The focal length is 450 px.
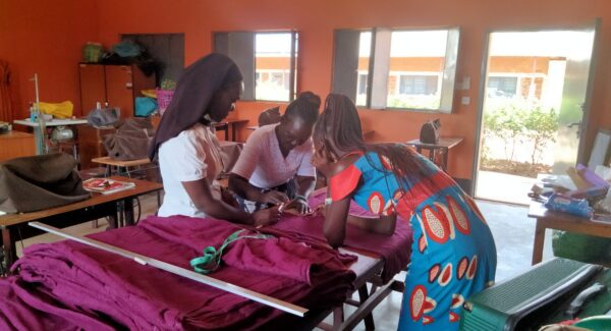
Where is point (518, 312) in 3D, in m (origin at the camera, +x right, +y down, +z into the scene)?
(0.49, 0.34, 1.02)

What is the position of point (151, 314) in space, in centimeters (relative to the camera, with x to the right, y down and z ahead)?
(-29, 28, 84)

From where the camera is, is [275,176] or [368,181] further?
[275,176]

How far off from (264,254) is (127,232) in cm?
46

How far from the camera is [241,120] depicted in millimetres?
6871

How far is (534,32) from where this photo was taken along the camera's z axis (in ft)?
16.8

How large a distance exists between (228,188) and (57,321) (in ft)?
4.54

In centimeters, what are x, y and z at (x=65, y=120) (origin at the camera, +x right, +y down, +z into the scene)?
(-323, -60, 602)

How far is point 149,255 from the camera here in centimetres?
117

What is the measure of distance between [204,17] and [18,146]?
3430 millimetres

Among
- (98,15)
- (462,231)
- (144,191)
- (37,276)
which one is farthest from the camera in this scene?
(98,15)

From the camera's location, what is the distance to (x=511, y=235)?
13.4ft

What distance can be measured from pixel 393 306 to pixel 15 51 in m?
7.09

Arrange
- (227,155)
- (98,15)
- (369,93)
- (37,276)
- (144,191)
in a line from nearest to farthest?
(37,276), (144,191), (227,155), (369,93), (98,15)

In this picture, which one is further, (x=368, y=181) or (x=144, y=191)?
(x=144, y=191)

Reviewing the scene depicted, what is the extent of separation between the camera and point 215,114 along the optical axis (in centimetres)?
163

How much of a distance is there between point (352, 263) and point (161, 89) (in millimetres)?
6484

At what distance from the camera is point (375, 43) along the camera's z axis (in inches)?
228

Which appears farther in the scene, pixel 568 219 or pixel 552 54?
pixel 552 54

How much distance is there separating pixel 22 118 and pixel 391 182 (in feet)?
24.5

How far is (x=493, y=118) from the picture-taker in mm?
8367

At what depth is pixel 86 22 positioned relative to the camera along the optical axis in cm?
797

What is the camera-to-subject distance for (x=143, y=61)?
24.7ft
